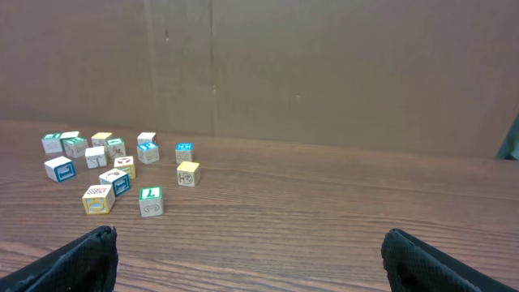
- will need to grip the green-faced cube near [150, 198], how wide is it
- 0.031 m
- Looking at this photo, what's the depth of the white cube near [94, 153]?
- 0.478 m
- For the log: distance between the white cube near [94, 153] and the yellow cube near [123, 162]?
- 0.072 m
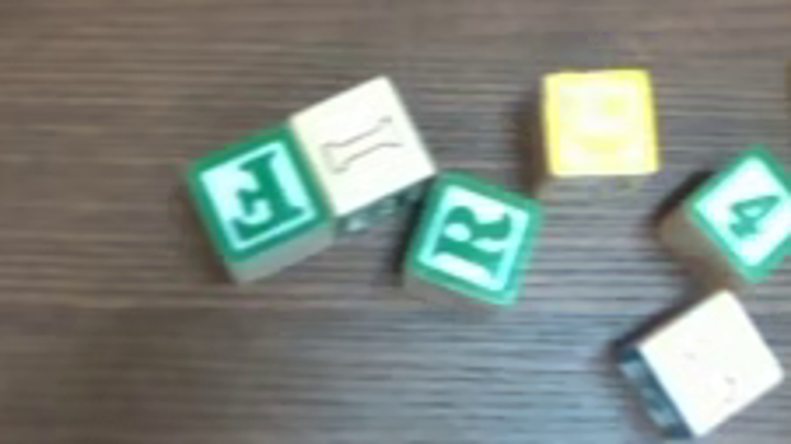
- will need to grip the yellow cube near [600, 117], how wide is it
- 0.031 m
- Looking at this photo, what's the depth of the green-faced cube near [477, 232]?
- 0.302 m
- For the log: distance between the yellow cube near [600, 117] and the green-faced cube near [477, 232]?
- 0.047 m
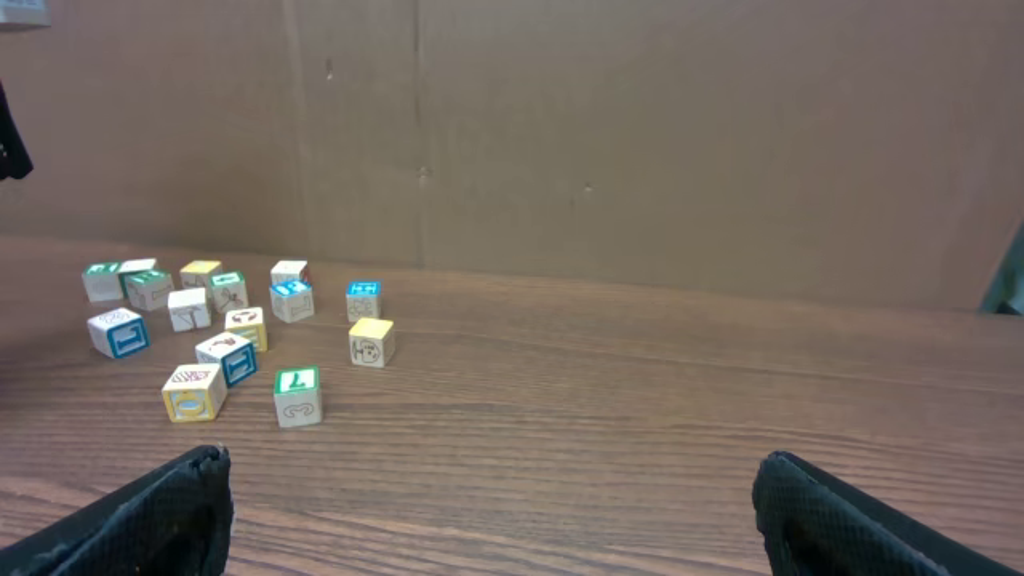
- will need to grip the white block near [296, 386], how wide is it
- 0.032 m
- Looking at this photo, what's the depth of the blue-lettered block near [119, 335]?
- 0.437 m
- For the log: distance between the blue-lettered block near [119, 335] and the white block near [296, 386]?
- 0.194 m
